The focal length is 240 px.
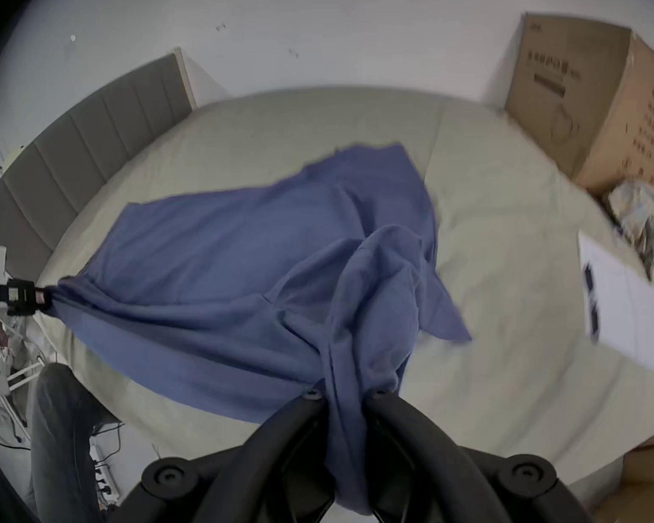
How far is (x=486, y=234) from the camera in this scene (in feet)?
0.922

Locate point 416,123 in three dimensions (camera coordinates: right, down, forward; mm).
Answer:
(220, -361, 528)

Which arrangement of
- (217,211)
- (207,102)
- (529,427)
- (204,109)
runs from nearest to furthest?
1. (529,427)
2. (217,211)
3. (204,109)
4. (207,102)

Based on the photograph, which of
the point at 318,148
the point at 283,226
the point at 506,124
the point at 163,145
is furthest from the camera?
the point at 163,145

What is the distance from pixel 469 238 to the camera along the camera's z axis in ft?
0.916

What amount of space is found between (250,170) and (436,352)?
42.9cm

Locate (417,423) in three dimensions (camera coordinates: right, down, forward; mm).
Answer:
(28, 52, 61)

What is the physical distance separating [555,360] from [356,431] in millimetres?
257

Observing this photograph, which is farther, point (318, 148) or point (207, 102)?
point (207, 102)

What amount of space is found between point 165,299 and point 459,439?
0.354 meters

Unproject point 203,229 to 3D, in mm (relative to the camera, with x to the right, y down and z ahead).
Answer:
(-182, -48, 325)

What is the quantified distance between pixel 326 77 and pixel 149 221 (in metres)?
0.927

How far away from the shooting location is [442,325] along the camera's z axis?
8.36 inches

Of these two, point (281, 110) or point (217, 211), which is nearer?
point (217, 211)

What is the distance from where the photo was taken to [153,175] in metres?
0.511

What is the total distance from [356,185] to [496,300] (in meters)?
0.244

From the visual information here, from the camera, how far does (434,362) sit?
19.4 centimetres

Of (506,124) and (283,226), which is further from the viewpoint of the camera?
(506,124)

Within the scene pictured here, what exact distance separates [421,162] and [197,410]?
494mm

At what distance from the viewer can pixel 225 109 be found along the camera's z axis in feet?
2.652

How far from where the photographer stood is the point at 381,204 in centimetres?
31.0

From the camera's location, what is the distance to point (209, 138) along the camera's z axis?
0.596 m

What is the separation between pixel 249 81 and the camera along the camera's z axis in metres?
0.916
